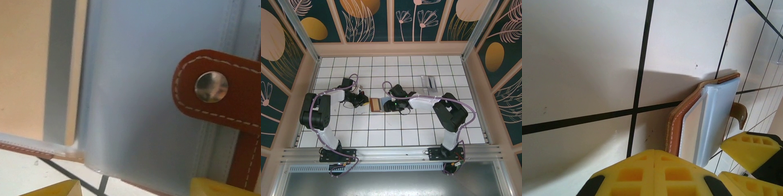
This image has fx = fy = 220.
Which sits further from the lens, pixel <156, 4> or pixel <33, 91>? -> Pixel <33, 91>.
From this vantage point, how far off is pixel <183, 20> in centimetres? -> 8.9 cm.
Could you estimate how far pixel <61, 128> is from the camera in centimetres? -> 11.6 cm.
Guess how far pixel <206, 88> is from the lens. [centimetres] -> 7.2 cm.
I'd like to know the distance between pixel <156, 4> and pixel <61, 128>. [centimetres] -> 7.5 cm.
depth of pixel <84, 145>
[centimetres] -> 11.6 cm.
